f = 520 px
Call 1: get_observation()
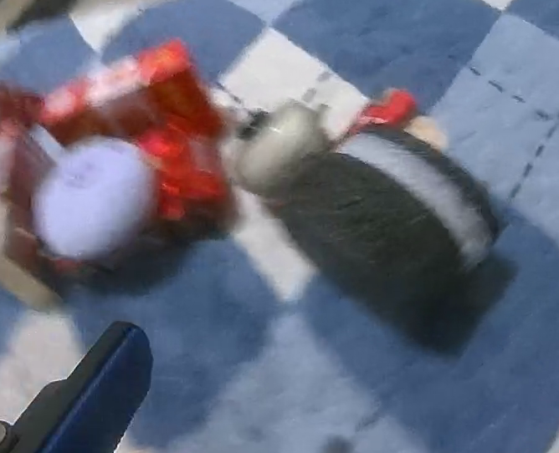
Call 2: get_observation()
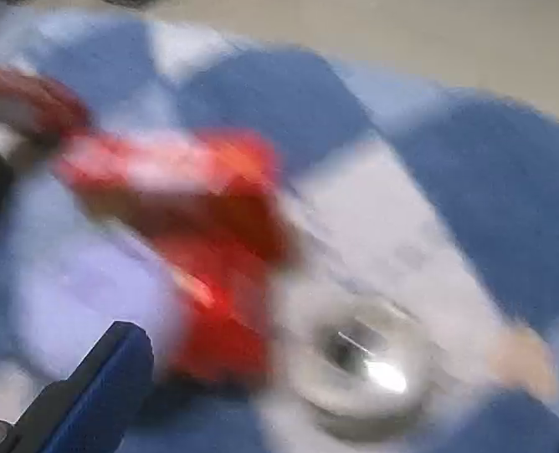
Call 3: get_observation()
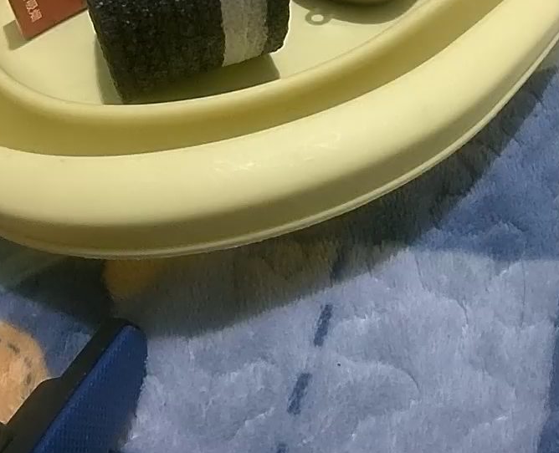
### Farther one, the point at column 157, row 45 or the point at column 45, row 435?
the point at column 157, row 45

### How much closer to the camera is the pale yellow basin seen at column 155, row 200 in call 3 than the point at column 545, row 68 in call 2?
92.2 cm

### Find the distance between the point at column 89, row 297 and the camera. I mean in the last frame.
~12.1 cm

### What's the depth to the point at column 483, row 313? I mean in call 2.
~18.6 cm

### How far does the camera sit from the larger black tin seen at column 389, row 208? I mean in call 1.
~15.8 cm

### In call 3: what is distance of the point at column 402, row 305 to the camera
~11.3 cm

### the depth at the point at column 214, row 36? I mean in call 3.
~12.5 cm

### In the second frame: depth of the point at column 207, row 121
~28.0 cm

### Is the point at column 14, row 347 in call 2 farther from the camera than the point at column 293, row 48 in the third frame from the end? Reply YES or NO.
NO

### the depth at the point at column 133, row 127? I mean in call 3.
~11.1 cm

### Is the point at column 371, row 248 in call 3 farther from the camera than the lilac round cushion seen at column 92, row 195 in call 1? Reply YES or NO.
NO

